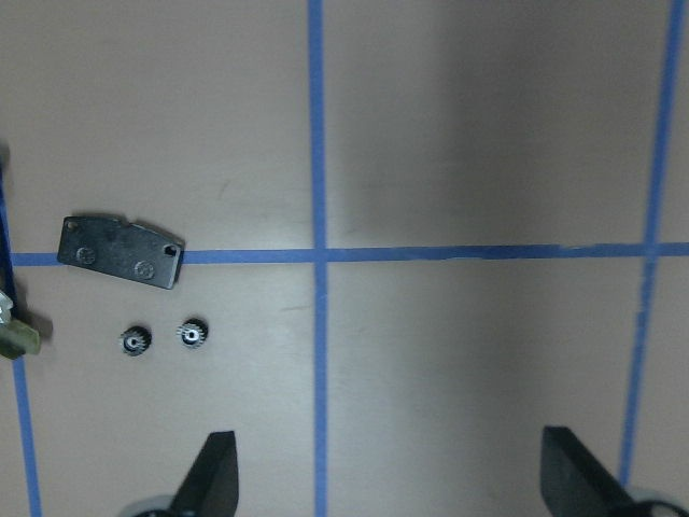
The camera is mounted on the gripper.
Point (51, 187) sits 36.8 centimetres from the camera.
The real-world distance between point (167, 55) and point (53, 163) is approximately 11.6 centimetres.
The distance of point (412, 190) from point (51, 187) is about 26.6 centimetres.
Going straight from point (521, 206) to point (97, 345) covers 33.9 centimetres.
